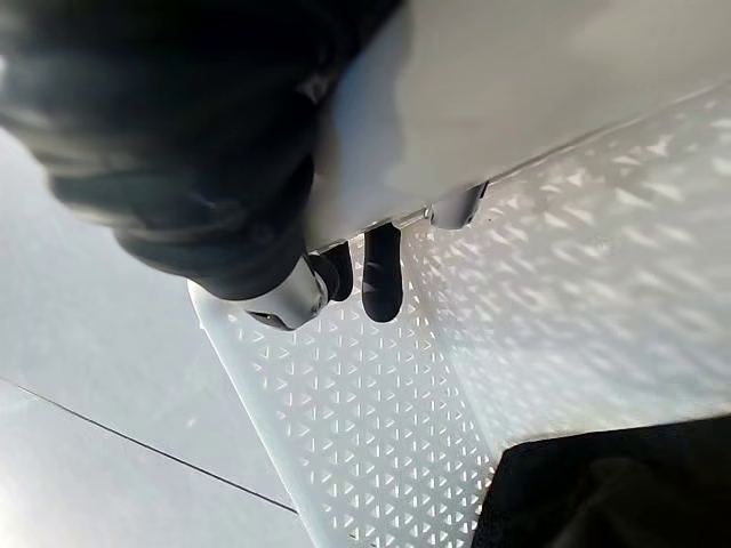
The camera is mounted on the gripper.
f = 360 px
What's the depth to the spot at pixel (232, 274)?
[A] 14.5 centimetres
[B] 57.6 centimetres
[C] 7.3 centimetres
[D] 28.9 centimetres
C
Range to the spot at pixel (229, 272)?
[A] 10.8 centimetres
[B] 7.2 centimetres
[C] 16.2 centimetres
B
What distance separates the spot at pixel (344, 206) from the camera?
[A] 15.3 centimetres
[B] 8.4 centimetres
B
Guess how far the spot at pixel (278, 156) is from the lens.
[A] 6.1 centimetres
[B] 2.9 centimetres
A
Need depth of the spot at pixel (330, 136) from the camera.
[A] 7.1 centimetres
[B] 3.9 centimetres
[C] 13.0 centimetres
A
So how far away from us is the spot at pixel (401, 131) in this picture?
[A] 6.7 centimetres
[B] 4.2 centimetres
A
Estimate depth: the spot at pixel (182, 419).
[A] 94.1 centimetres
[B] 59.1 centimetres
B
